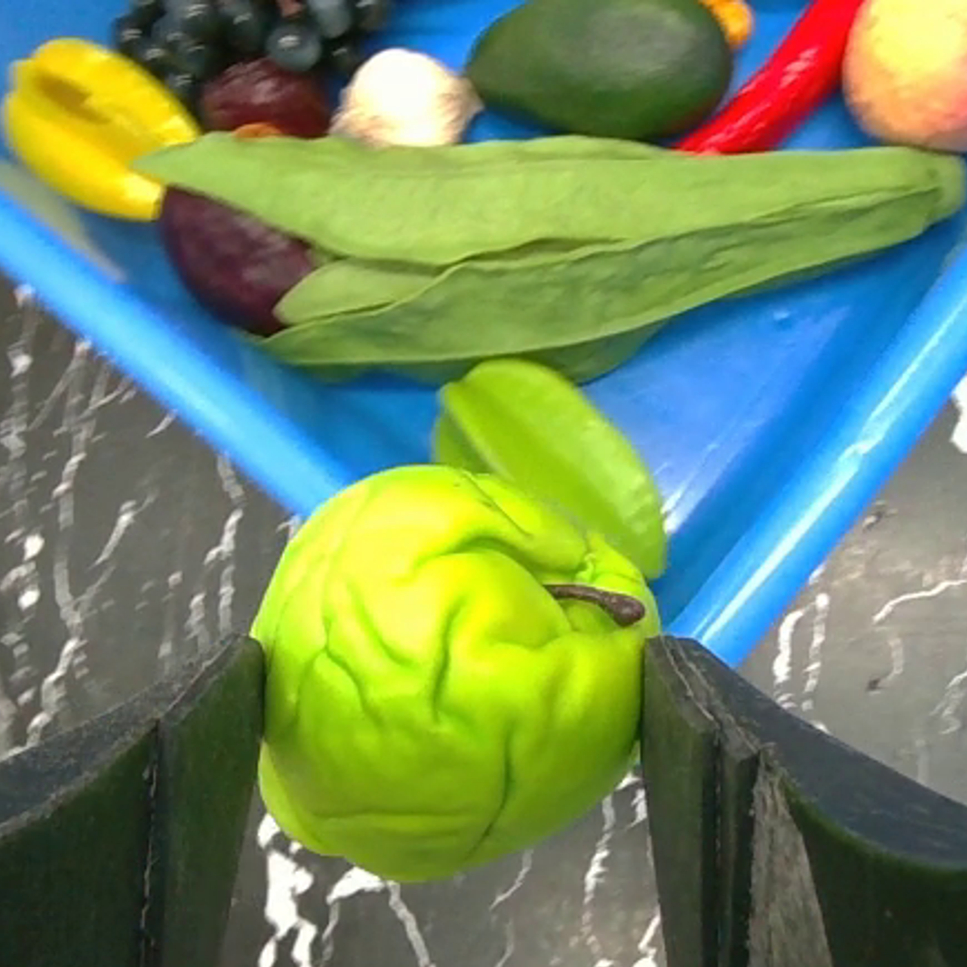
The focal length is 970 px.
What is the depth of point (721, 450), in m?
0.356
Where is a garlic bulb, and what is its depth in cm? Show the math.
Position in the image: (412, 105)
Opposite edges: (347, 84), (469, 119)
Span in the image = √((469 - 347)² + (119 - 84)²) = 127 px
Real span ≈ 4.8 cm
Distance = focal length · real span / span in the image = 970 · 4.8 / 127 = 36.7 cm
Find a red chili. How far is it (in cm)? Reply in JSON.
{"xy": [799, 76], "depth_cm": 34.2}
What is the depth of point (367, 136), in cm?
35.9
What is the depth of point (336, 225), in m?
0.324
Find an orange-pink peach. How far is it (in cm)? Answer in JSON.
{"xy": [948, 56], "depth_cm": 29.7}
